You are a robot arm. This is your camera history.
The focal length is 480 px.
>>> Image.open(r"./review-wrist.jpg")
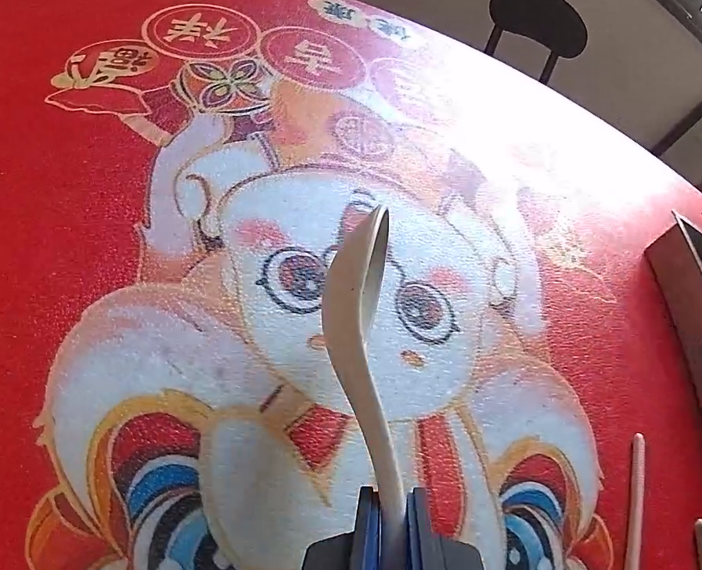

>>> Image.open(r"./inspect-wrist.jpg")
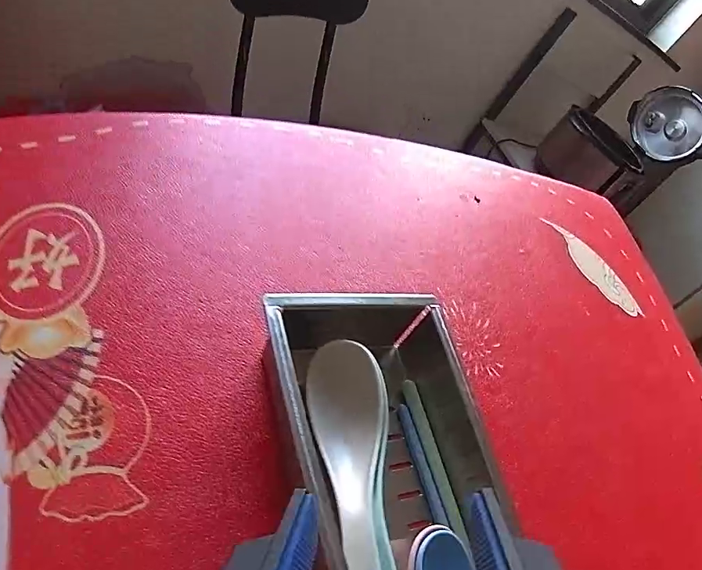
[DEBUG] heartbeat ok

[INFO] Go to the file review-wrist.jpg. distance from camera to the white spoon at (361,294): 14.0 centimeters
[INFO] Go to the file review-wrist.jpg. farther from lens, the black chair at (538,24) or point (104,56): the black chair at (538,24)
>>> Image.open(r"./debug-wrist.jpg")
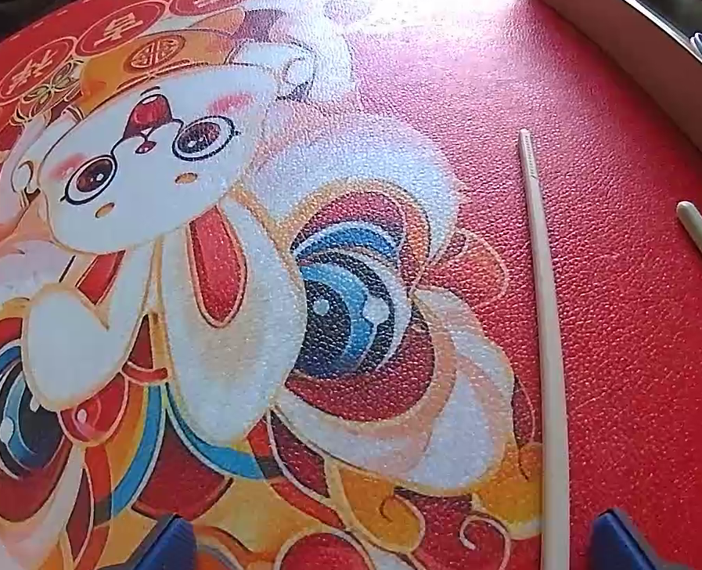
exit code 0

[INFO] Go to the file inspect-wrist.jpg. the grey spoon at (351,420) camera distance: 21.7 centimeters
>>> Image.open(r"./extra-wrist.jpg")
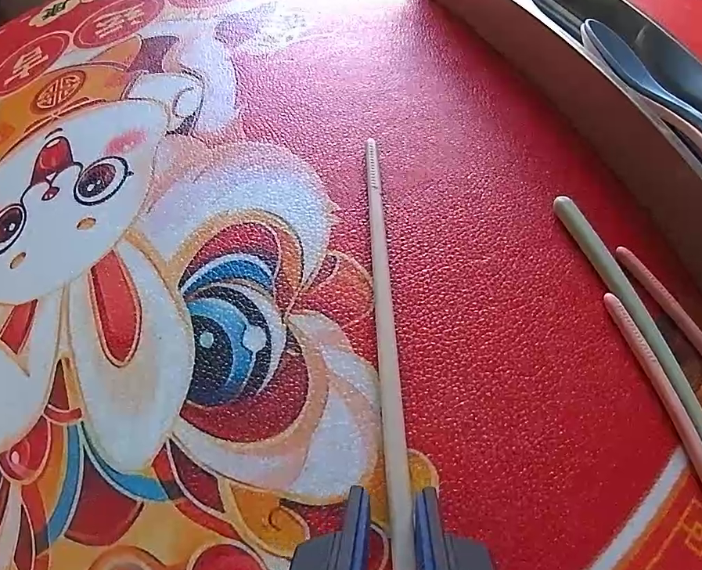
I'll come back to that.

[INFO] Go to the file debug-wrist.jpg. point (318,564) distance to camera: 10.2 centimeters
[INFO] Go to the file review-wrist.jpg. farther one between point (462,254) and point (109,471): point (462,254)
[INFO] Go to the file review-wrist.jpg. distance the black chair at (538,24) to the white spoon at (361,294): 89.0 centimeters
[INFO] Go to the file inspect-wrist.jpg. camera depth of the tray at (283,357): 20.2 centimeters
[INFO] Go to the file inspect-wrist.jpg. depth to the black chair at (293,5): 69.6 centimeters
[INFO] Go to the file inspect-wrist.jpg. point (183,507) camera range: 18.3 centimeters
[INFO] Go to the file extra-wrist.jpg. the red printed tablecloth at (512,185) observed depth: 18.3 centimeters
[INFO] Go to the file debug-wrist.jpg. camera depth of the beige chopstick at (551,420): 11.4 centimeters
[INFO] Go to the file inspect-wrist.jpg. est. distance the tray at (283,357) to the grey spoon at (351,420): 4.6 centimeters
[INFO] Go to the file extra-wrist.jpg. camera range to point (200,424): 13.5 centimeters
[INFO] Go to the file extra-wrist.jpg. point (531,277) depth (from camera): 16.0 centimeters
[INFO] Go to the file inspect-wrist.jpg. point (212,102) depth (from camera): 107.2 centimeters
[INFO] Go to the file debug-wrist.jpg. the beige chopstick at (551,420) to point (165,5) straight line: 35.4 centimeters
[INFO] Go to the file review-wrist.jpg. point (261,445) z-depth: 13.8 centimeters
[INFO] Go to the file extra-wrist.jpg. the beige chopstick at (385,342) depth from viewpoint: 14.5 centimeters
